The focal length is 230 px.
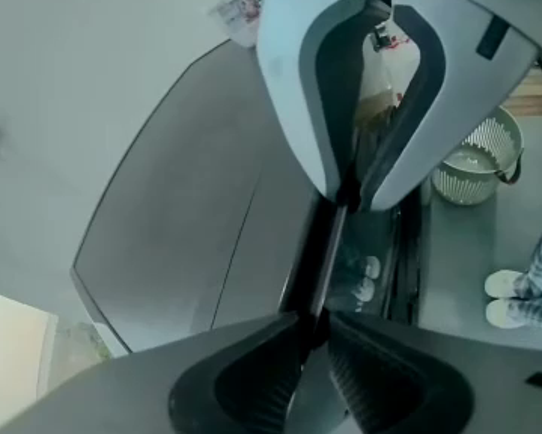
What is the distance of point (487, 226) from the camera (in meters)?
0.62

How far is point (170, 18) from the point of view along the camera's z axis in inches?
31.68

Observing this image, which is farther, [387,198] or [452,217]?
[452,217]

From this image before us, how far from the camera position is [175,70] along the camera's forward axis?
2.879ft

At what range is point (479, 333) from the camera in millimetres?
522

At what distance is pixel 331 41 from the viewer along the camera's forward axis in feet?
0.25

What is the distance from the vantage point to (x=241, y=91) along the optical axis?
0.768ft

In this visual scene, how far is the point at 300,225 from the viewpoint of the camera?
5.11 inches

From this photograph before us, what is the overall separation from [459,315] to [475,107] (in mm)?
875

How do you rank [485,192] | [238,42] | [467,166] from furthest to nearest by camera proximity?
[467,166], [485,192], [238,42]

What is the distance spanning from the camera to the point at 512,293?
1.453 ft

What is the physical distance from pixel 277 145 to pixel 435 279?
0.84 meters

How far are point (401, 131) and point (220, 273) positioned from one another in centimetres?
13.1

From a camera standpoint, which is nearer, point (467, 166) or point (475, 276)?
point (475, 276)

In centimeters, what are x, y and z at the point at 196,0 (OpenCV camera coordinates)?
(-43.8, -110.5, 88.5)

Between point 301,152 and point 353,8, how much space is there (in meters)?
0.07

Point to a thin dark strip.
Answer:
(316,291)

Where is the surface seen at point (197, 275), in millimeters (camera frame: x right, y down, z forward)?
(-51, 41, 158)
